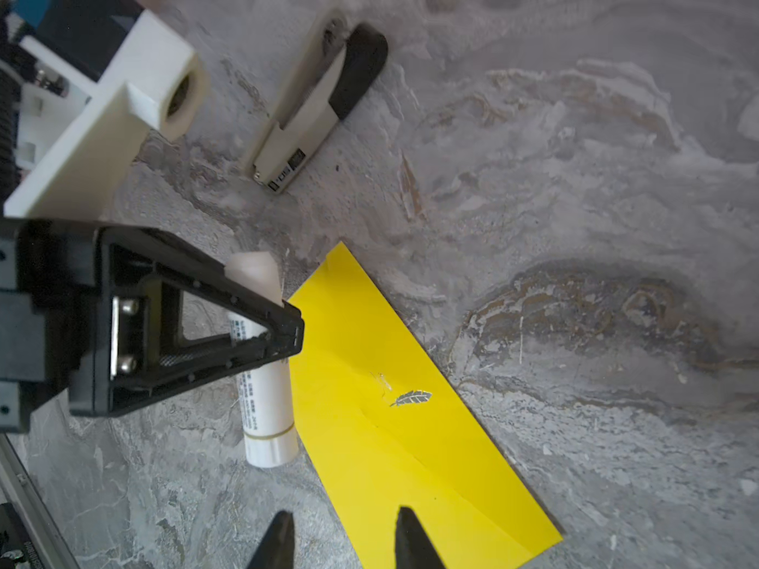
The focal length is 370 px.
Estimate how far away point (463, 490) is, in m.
0.210
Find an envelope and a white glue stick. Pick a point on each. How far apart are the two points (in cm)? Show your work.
Envelope: at (399, 446), depth ≈ 23.3 cm
White glue stick: at (264, 385), depth ≈ 16.3 cm
Offset in the image plane ≈ 8.6 cm
Depth offset = 23.3 - 16.3 = 7.0 cm
Distance = sqrt(offset in the image plane^2 + depth offset^2) = sqrt(8.6^2 + 7.0^2) = 11.1 cm
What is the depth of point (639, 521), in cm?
17.3
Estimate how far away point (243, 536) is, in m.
0.278
